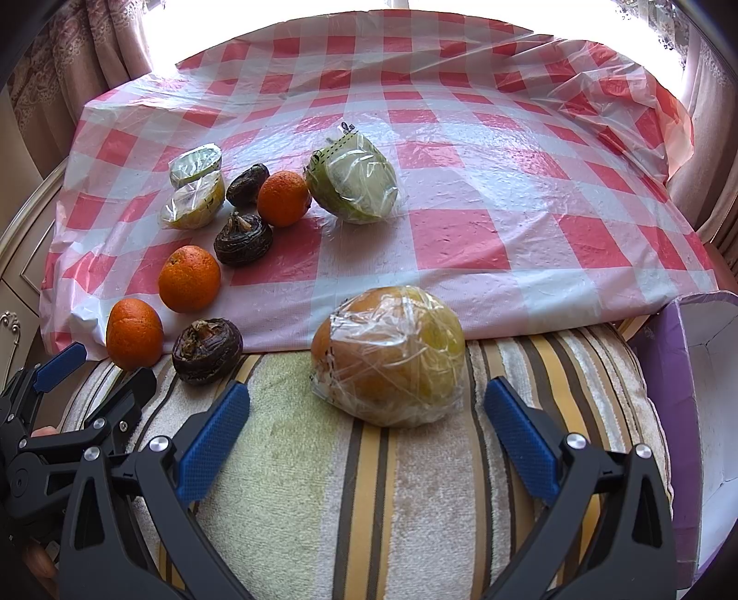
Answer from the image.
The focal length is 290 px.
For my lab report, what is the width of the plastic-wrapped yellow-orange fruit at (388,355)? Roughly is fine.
55 mm

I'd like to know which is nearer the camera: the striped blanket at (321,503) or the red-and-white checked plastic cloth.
The striped blanket

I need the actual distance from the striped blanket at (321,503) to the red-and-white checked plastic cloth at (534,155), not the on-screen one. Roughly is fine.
324 mm

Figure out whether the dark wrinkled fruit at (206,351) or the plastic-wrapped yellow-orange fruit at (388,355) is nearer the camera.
The plastic-wrapped yellow-orange fruit

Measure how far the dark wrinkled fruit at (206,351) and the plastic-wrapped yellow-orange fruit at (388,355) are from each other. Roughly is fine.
83 mm

